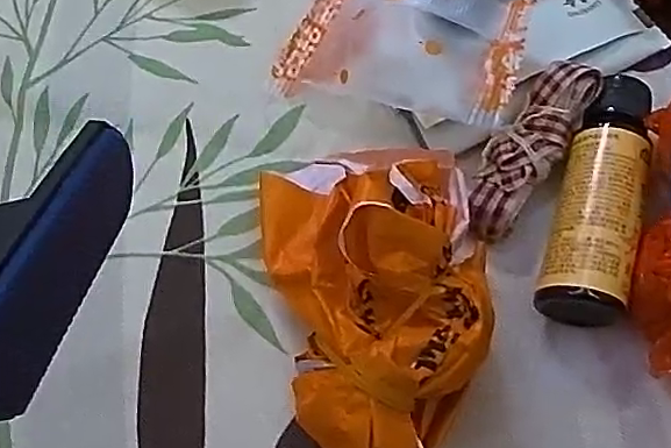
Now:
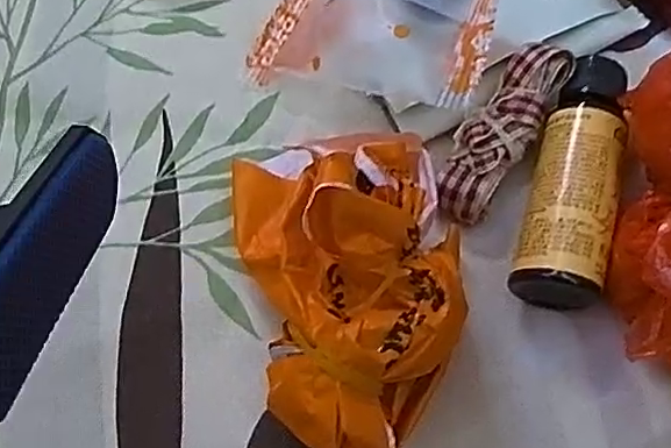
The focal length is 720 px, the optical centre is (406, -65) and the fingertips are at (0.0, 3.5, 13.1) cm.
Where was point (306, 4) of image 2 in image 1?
[333, 15]
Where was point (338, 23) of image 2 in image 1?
[367, 37]
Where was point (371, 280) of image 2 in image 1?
[403, 297]
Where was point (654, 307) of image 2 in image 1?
out of view
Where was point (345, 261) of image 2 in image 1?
[378, 278]
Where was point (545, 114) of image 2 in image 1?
[572, 133]
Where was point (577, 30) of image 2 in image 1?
[602, 49]
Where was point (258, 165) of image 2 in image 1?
[286, 179]
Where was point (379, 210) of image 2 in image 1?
[416, 228]
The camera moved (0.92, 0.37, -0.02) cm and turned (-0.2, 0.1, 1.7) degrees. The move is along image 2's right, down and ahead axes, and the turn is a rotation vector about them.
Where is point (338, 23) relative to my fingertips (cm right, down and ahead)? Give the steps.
In image 1: (367, 37)
Lens distortion: small
Corrected for the turn = (367, 37) rotated by (0.2, -0.1, -1.7) degrees = (369, 36)
Shift in x = 369 − 338 = 31 px
Pixels from centre = 369 − 406 = -37 px
Depth = (focal length × move right − pixels from centre × move ahead) / shift = (720 × 0.92 − (-37) × (-0.02)) / 31 = (662.4 − 0.74) / 31 = 661.66 / 31 = 21.3 cm
Right of the camera = (x − centre x) × depth / focal length = (338 − 406) × 21.3 / 720 = -2.0 cm
Down from the camera = (y − centre y) × depth / focal length = (23 − (-65)) × 21.3 / 720 = 2.6 cm
From the fingertips = (right, down, depth) − fingertips = (-2.0, 2.6, 21.3) − (0.0, 3.5, 13.1) = (-2.0, -0.9, 8.2) cm
If I closed now, would that point be between the fingertips? no
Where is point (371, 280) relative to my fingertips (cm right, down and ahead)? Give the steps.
In image 1: (403, 297)
Lens distortion: too large to triangulate
Depth ≈ 14.0 cm
Right of the camera ≈ -0.7 cm
Down from the camera ≈ 7.3 cm
From the fingertips = (right, down, depth) − fingertips = (-0.7, 7.3, 14.0) − (0.0, 3.5, 13.1) = (-0.7, 3.8, 0.9) cm
If I closed now, would that point be between the fingertips? no
